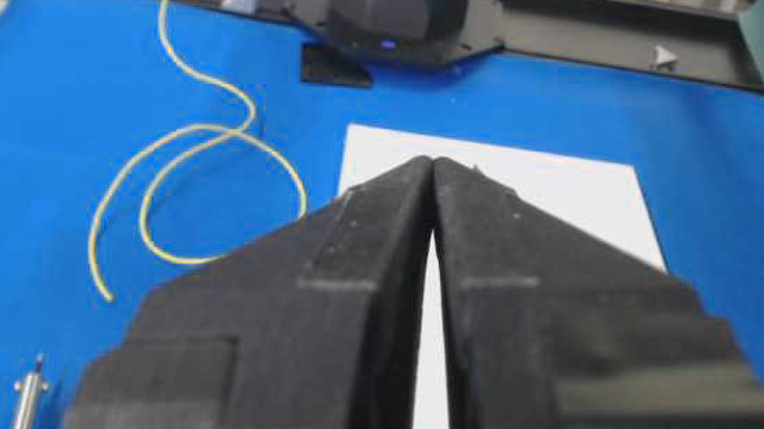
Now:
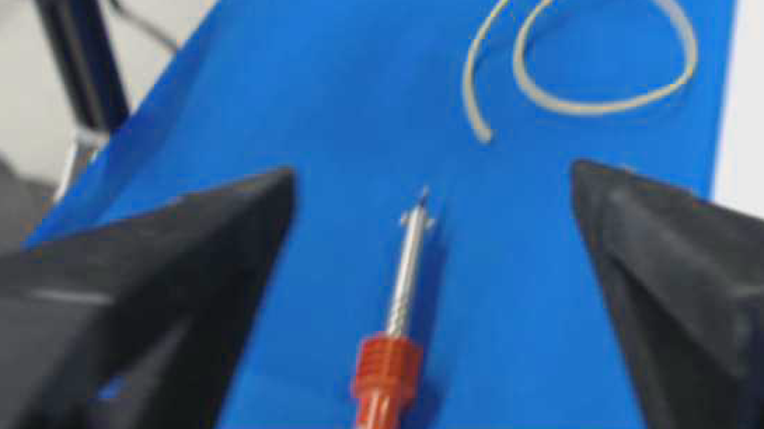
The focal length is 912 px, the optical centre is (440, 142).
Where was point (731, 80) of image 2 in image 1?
hidden
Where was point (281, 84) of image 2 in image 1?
out of view
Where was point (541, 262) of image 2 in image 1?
hidden
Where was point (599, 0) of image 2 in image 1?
[220, 163]
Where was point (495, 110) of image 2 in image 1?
[117, 273]
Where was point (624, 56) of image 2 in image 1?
[242, 212]
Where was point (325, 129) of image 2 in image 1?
out of view
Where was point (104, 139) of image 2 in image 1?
out of view
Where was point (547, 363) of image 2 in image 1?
out of view
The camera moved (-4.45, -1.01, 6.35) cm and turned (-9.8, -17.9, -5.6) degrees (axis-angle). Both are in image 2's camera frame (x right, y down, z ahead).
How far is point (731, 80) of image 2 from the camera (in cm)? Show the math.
Match in image 1: hidden, so can't triangulate
Depth by eye ~ 49.6 cm
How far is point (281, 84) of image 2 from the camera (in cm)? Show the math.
Match in image 1: out of view, so can't triangulate
Depth by eye ~ 48.6 cm
